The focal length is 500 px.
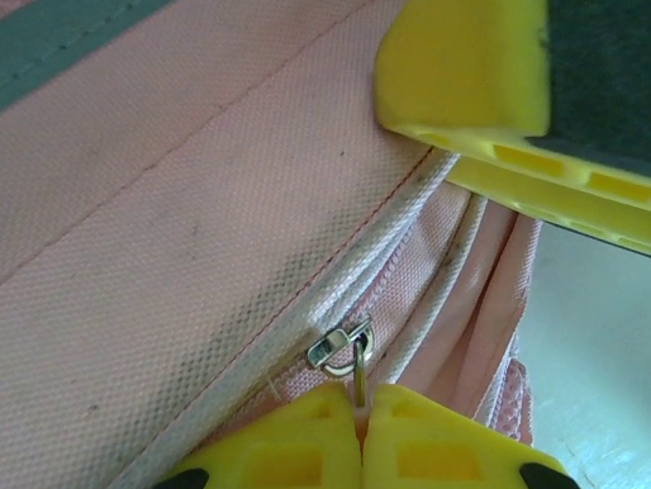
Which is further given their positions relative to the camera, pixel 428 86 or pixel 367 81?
pixel 367 81

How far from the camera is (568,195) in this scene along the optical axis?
101 mm

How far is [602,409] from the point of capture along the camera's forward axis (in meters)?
0.238

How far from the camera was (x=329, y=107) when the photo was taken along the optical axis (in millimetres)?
88

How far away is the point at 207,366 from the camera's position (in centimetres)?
7.4

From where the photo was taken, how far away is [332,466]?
66mm

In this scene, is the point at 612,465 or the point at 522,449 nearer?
the point at 522,449

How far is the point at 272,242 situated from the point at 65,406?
3.6cm

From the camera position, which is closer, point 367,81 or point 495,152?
point 495,152

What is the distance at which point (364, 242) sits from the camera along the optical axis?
8.3 centimetres

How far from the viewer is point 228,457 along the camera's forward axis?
0.068 metres

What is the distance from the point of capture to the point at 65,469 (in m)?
0.067

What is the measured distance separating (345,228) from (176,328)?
0.099ft

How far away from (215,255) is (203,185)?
0.039 feet

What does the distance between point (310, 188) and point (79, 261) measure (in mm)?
37

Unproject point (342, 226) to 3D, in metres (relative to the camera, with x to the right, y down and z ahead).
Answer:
(0.003, -0.003, 0.083)

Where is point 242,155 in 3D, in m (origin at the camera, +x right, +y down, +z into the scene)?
(-0.014, -0.015, 0.084)
